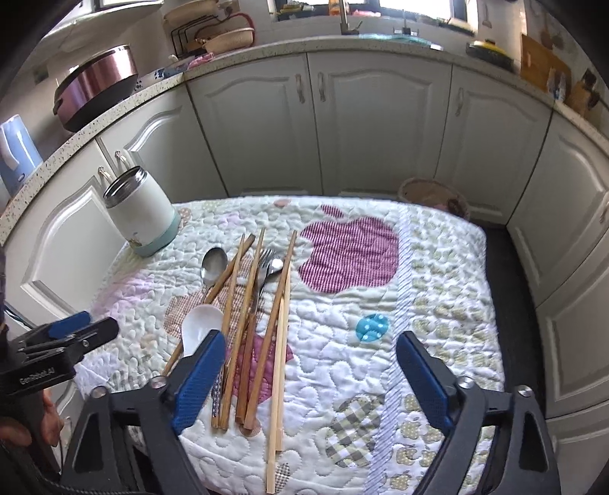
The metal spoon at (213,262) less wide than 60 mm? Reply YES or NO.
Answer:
YES
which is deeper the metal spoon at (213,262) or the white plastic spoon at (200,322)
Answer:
the metal spoon
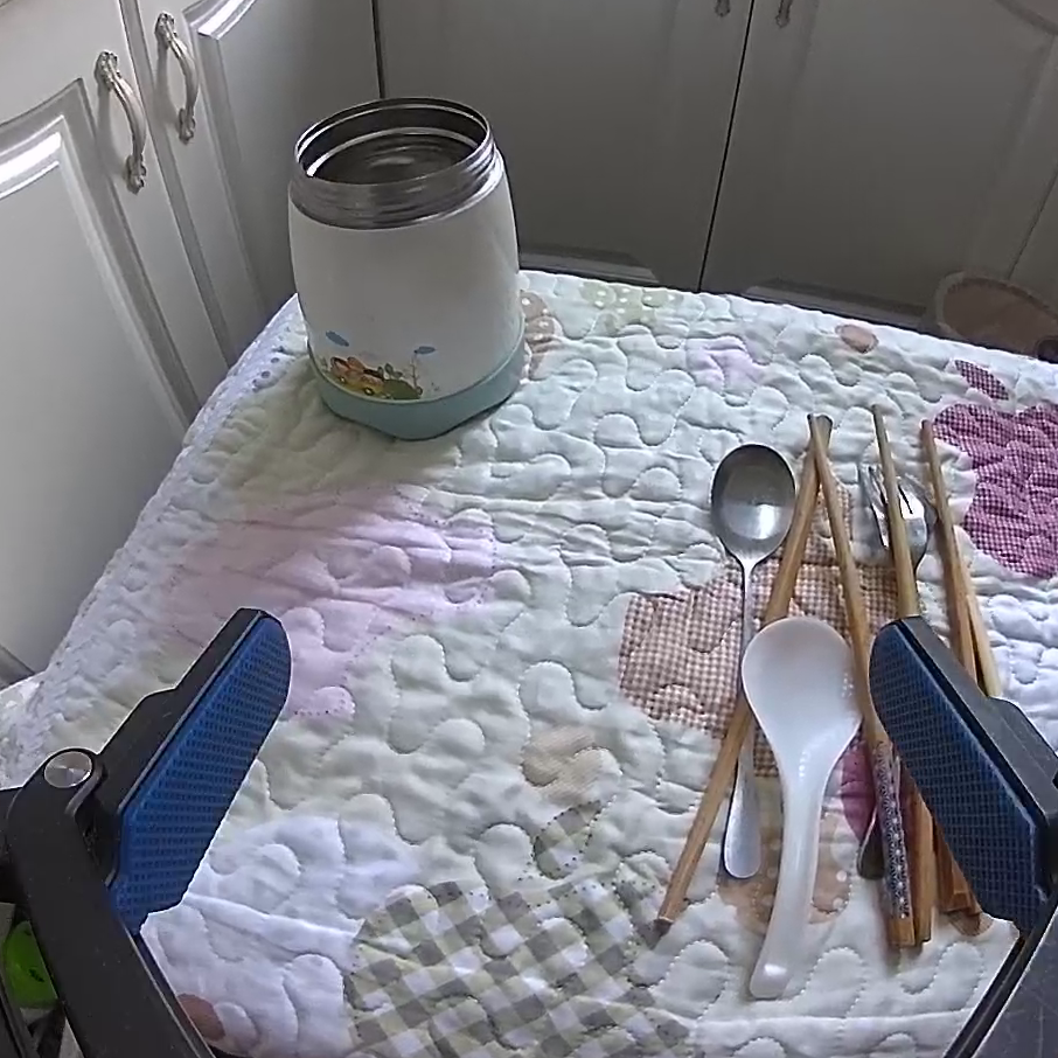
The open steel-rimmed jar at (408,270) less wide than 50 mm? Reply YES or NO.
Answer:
NO
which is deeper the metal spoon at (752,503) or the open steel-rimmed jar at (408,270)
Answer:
the metal spoon
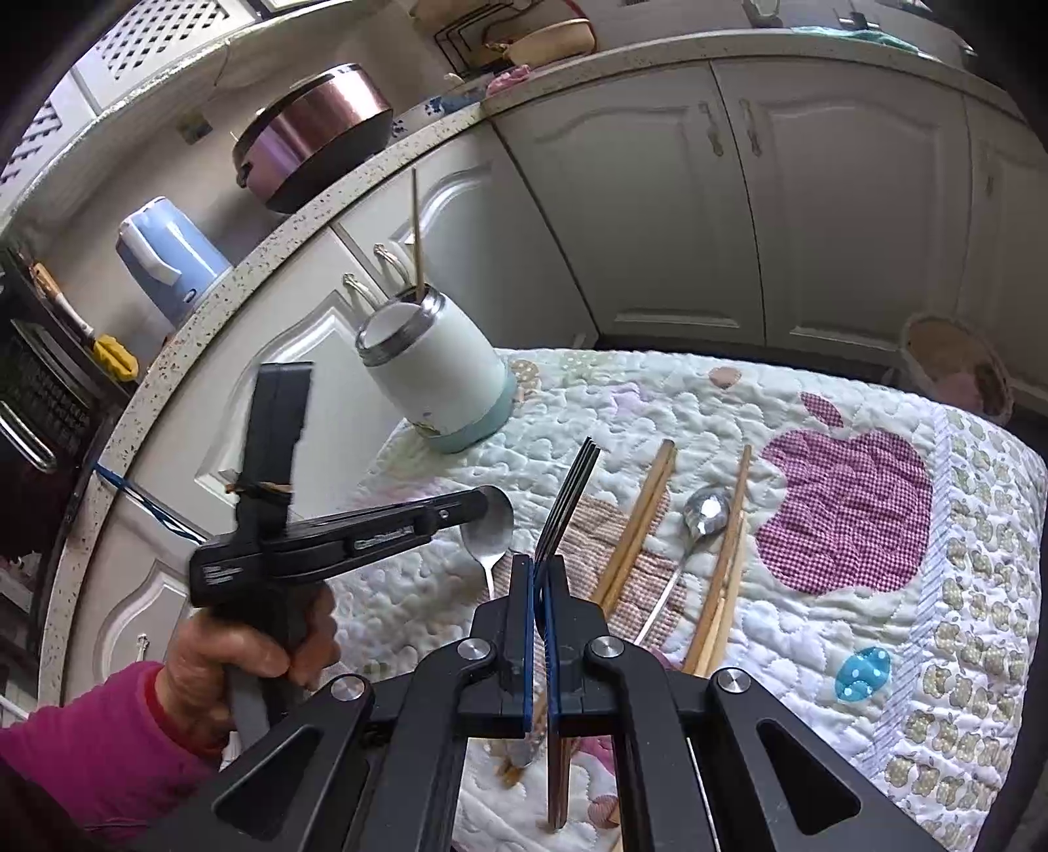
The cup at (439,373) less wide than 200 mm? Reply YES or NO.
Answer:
YES
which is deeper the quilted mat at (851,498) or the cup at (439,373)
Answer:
the cup
